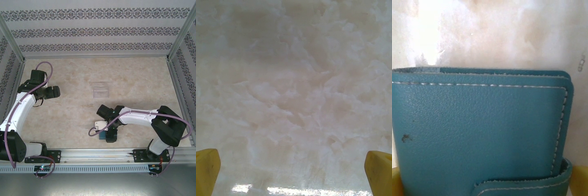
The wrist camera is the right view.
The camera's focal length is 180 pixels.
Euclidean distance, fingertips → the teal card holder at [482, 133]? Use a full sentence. Measured at the fingertips, my distance to the teal card holder at [482, 133] is 3.9 centimeters.
